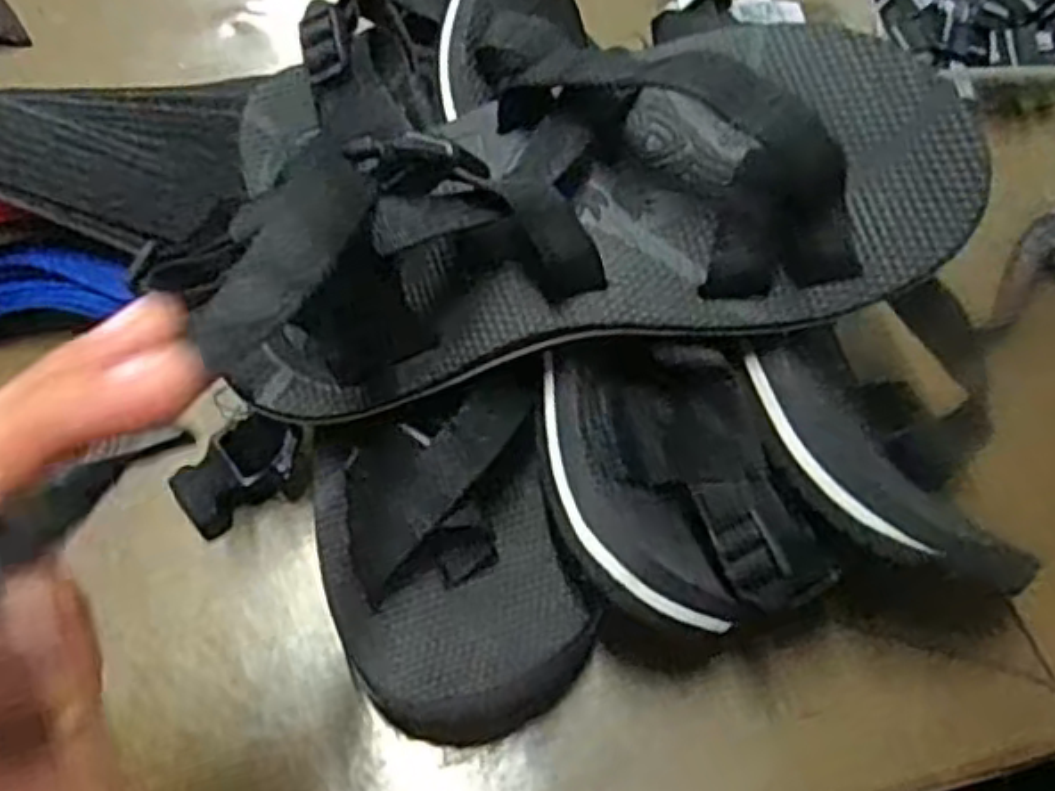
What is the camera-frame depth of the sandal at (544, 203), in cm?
30.0
